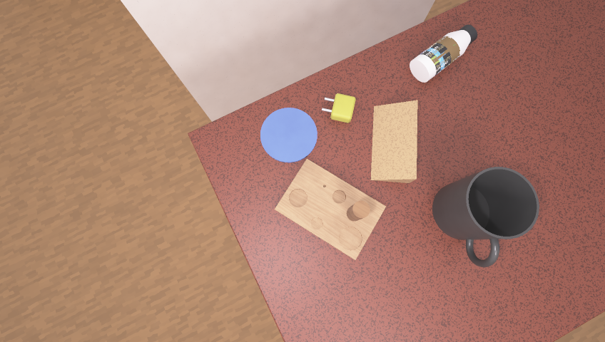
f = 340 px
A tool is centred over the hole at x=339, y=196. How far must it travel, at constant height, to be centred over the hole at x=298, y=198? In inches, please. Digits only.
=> 2.5
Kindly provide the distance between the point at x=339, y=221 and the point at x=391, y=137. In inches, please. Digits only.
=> 6.2
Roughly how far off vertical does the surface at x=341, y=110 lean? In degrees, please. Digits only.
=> 89
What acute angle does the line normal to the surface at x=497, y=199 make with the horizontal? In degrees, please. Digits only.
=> 0
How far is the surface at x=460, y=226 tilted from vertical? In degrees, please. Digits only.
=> 0
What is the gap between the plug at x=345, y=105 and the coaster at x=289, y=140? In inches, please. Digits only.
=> 0.8
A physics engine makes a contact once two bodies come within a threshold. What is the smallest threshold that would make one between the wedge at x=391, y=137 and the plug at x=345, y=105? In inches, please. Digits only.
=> 1.3
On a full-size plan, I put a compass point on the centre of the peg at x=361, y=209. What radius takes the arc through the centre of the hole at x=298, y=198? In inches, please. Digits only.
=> 3.5
